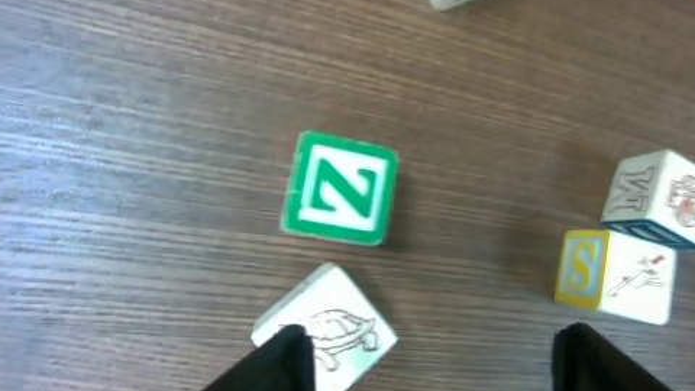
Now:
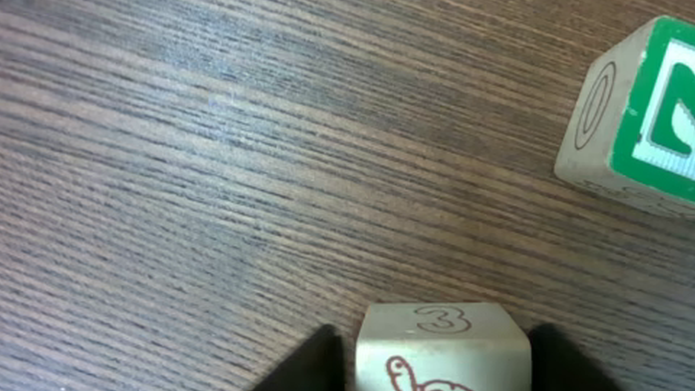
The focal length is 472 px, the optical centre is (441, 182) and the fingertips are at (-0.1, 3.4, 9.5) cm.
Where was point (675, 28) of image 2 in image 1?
[314, 138]
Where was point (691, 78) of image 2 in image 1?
[330, 166]
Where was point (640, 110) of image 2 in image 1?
[300, 189]
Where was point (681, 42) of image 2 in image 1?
[320, 145]
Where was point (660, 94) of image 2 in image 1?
[313, 178]
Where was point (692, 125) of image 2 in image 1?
[335, 193]
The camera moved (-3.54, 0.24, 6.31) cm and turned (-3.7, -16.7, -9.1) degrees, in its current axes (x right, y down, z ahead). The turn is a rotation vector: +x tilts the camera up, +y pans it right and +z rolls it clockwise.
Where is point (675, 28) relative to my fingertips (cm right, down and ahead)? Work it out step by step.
Match in image 1: (314, 138)
Lens distortion: small
Without the rotation = (314, 138) rotated by (3.7, 16.7, 9.1) degrees = (464, 100)
Parallax in x = 464 − 675 = -211 px
Pixels from centre = 464 − 441 = 23 px
Depth = (focal length × move right − pixels from centre × move ahead) / parallax = (472 × (-3.54) − 23 × 6.31) / (-211) = (-1670.88 − 145.13) / (-211) = -1816.01 / (-211) = 8.6 cm
Right of the camera = (x − centre x) × depth / focal length = (675 − 441) × 8.6 / 472 = 4.3 cm
Down from the camera = (y − centre y) × depth / focal length = (28 − 182) × 8.6 / 472 = -2.8 cm
Offset = (right, down, depth) − fingertips = (4.3, -2.8, 8.6) − (-0.1, 3.4, 9.5) = (4.4, -6.2, -0.9) cm
Is that point where the fingertips would close? no
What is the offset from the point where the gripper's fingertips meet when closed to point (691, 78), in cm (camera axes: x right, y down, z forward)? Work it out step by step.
Match in image 1: (330, 166)
Lens distortion: small
Without the rotation = (330, 166) rotated by (3.7, 16.7, 9.1) degrees = (475, 130)
Parallax in x = 475 − 691 = -216 px
Pixels from centre = 475 − 441 = 34 px
Depth = (focal length × move right − pixels from centre × move ahead) / parallax = (472 × (-3.54) − 34 × 6.31) / (-216) = (-1670.88 − 214.54) / (-216) = -1885.42 / (-216) = 8.7 cm
Right of the camera = (x − centre x) × depth / focal length = (691 − 441) × 8.7 / 472 = 4.6 cm
Down from the camera = (y − centre y) × depth / focal length = (78 − 182) × 8.7 / 472 = -1.9 cm
Offset = (right, down, depth) − fingertips = (4.6, -1.9, 8.7) − (-0.1, 3.4, 9.5) = (4.7, -5.3, -0.8) cm
Is that point where the fingertips would close? no
